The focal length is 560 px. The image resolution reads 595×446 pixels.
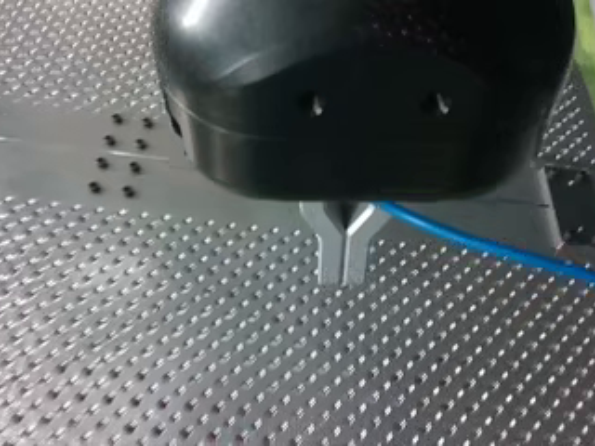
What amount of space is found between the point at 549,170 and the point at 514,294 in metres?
0.165

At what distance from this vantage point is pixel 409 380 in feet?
1.486

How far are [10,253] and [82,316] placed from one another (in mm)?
90

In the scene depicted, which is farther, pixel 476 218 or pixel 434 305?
pixel 476 218

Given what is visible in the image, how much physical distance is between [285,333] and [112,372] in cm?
13.7

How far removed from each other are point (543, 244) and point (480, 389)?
174 millimetres

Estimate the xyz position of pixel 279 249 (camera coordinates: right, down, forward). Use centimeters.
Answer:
(-1.6, 2.4, 51.1)

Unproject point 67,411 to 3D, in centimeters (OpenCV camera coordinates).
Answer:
(-16.8, 13.8, 41.1)

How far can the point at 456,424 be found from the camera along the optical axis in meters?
0.437

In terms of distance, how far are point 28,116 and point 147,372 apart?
30.2cm

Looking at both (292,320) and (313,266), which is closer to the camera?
(292,320)

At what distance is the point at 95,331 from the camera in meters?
0.448

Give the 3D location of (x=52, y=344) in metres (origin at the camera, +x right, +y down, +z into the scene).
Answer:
(-0.190, 0.095, 0.439)

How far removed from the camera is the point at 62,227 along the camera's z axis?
0.501m

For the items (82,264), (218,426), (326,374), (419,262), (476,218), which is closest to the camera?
(218,426)

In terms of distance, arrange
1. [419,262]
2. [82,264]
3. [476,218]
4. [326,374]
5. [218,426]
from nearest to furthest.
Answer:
1. [218,426]
2. [326,374]
3. [82,264]
4. [419,262]
5. [476,218]

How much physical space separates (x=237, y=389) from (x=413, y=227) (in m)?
0.229

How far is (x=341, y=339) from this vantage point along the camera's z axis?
46.7cm

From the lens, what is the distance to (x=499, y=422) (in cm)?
44.1

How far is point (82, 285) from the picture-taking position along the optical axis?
470 millimetres

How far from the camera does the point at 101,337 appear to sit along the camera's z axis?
0.446 meters

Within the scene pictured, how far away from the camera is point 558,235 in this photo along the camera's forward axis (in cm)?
55.2
